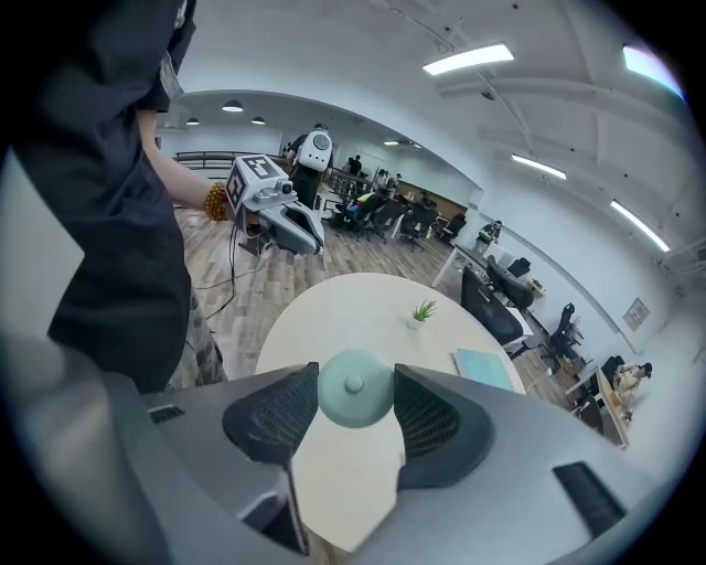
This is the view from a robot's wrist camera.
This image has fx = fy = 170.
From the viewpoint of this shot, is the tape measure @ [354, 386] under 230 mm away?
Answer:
Yes
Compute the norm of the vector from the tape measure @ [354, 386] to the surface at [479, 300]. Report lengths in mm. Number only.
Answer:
982
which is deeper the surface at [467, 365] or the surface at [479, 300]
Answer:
surface at [479, 300]
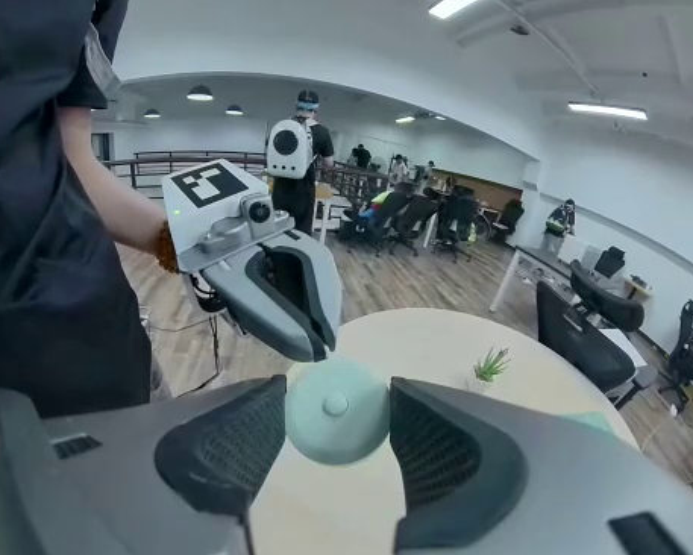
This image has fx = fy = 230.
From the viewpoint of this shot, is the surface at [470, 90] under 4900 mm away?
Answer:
Yes
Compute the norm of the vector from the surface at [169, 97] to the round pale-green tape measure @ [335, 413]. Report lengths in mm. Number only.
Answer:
5696
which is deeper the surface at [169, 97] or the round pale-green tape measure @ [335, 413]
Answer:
surface at [169, 97]
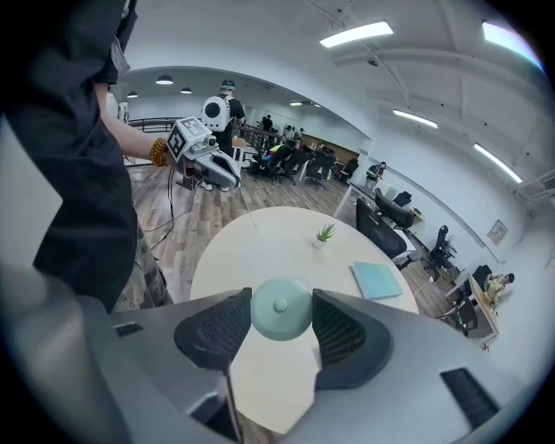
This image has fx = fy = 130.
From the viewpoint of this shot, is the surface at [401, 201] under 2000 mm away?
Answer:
No
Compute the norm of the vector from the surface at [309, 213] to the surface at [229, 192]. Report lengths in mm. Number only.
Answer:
1885
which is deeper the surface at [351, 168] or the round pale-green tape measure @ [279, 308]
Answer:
surface at [351, 168]
